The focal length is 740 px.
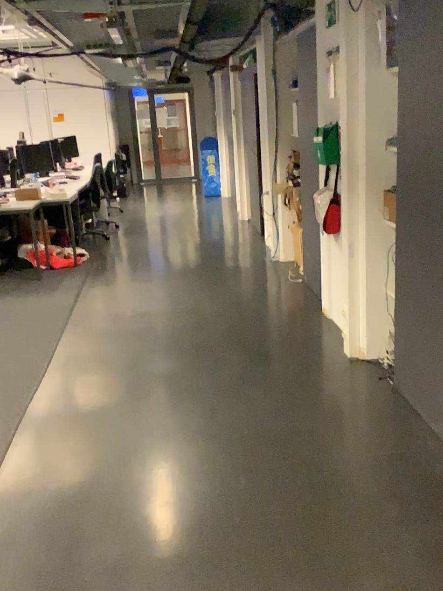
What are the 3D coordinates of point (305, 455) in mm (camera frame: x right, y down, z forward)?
(380, 720, 3303)

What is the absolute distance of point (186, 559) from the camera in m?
2.56

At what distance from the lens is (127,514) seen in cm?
290

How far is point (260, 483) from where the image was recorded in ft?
10.1

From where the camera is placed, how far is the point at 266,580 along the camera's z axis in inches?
94.8

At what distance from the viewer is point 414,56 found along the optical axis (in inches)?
133

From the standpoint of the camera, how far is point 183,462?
3.31 m

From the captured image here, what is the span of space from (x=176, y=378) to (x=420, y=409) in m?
1.45

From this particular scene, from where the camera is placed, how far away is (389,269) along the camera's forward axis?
4.11 meters

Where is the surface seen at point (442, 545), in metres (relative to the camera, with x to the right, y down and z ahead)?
(0.77, 0.88, 2.53)

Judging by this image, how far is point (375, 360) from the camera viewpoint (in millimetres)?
4325

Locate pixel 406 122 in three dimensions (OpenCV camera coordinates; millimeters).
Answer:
(873, -809, 3519)

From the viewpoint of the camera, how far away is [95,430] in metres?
3.71
